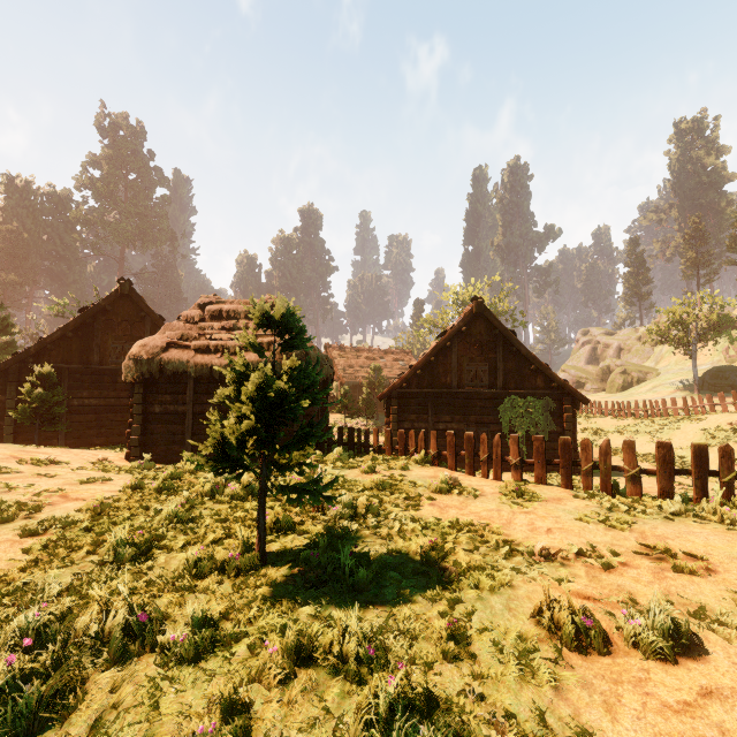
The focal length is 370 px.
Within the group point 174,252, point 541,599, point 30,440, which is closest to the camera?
point 541,599

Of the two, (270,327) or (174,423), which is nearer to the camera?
(270,327)

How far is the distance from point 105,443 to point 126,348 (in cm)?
471

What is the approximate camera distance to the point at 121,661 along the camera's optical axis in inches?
126

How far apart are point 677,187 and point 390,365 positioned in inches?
2853

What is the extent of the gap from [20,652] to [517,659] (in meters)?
4.16

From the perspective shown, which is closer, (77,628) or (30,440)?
(77,628)

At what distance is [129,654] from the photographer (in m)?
3.21

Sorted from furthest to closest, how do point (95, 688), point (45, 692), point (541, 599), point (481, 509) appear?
1. point (481, 509)
2. point (541, 599)
3. point (95, 688)
4. point (45, 692)

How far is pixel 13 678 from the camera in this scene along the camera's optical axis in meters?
2.88

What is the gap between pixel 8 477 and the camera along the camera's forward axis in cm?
896

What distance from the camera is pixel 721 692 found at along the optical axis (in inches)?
117

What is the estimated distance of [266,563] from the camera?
4.98 meters

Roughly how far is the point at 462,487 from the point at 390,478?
180cm

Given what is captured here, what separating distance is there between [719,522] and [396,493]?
5738 millimetres

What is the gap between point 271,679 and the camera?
2.96 metres

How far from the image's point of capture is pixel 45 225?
2648 inches

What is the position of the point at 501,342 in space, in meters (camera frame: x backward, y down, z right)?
(-17.25, -1.21, 6.23)

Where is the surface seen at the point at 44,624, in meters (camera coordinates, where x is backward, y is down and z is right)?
(-3.60, 2.51, -3.17)

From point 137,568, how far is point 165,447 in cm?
939

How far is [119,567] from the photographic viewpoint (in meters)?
4.77

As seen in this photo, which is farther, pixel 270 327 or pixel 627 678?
pixel 270 327

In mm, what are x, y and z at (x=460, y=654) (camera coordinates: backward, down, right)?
(-3350, 2601, 832)
